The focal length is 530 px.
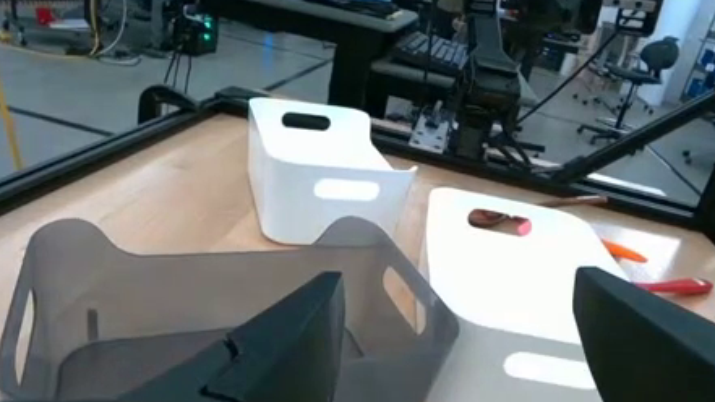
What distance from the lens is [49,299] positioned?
0.287 meters

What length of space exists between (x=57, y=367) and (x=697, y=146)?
4705 mm

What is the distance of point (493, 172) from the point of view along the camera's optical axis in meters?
0.731

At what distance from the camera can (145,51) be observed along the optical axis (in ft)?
14.829

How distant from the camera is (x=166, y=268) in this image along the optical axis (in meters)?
0.327

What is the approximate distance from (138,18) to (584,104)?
3876 millimetres

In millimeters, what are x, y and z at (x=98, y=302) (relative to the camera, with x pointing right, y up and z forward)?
(-149, -59, 318)

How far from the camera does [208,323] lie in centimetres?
35.1

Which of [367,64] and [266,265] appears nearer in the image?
[266,265]

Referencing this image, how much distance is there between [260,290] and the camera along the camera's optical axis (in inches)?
13.97

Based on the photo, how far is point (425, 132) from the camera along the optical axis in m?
0.811

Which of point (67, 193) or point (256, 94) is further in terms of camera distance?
point (256, 94)

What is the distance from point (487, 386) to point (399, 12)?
107.6cm

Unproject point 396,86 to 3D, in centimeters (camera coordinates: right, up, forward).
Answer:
(8.3, 23.9, 109.0)

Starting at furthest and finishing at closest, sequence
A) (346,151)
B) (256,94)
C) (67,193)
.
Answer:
(256,94)
(346,151)
(67,193)

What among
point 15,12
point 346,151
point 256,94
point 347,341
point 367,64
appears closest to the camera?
point 347,341

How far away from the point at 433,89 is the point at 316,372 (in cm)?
102.2

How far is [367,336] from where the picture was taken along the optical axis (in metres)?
0.352

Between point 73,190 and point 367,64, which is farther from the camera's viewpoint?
point 367,64

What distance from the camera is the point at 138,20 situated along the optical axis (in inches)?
181.29

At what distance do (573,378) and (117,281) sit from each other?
10.26 inches

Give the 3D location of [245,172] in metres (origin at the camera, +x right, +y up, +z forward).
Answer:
(-0.123, 0.032, 0.600)

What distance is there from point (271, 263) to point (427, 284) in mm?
114
